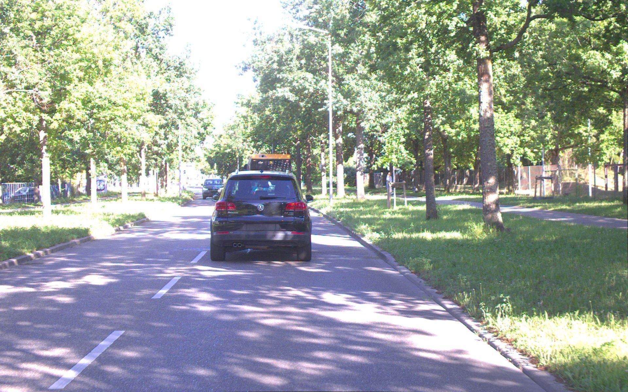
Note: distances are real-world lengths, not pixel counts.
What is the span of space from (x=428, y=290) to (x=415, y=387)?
7.13m

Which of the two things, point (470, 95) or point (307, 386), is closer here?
point (307, 386)

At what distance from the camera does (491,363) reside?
365 inches

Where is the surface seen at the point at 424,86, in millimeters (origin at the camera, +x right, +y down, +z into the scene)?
(3330, -3123, 33176)

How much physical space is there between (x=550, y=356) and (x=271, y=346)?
2606 millimetres

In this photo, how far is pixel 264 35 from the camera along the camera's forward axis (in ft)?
189

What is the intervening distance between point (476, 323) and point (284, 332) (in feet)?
6.71

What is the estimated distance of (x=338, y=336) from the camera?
428 inches

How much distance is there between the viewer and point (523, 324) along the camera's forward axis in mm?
10825

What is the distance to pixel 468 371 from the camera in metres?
8.90

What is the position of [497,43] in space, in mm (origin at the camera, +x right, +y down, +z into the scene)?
(3968, -3145, 23929)

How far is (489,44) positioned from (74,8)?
1874 centimetres

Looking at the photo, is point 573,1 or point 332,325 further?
point 573,1

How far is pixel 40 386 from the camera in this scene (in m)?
8.23

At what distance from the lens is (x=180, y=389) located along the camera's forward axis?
804cm

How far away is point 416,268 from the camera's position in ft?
60.4

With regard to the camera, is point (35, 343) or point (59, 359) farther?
point (35, 343)

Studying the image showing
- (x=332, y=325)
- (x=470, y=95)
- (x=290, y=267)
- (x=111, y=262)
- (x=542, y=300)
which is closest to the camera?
(x=332, y=325)

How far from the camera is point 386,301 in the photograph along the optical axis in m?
14.0

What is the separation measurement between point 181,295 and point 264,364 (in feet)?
17.4

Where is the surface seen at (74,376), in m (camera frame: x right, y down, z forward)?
(-1.80, 1.40, 8.53)

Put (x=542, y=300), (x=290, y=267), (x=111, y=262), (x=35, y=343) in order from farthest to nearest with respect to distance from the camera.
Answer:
(x=111, y=262)
(x=290, y=267)
(x=542, y=300)
(x=35, y=343)

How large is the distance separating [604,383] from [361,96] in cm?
5301
